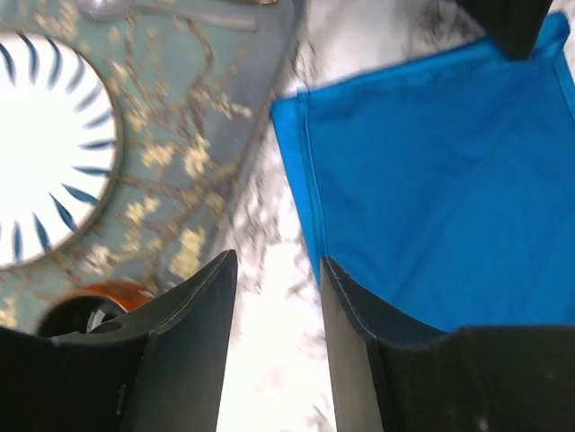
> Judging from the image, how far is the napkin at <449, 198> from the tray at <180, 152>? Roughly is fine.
Approx. 22 cm.
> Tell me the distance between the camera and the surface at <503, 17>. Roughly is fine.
Approx. 24 cm.
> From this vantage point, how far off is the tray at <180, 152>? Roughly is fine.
Approx. 30 cm.
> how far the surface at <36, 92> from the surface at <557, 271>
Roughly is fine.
Approx. 45 cm.
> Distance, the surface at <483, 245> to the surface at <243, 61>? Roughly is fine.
Approx. 25 cm.
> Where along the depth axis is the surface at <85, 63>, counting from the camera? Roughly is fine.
Approx. 30 cm.
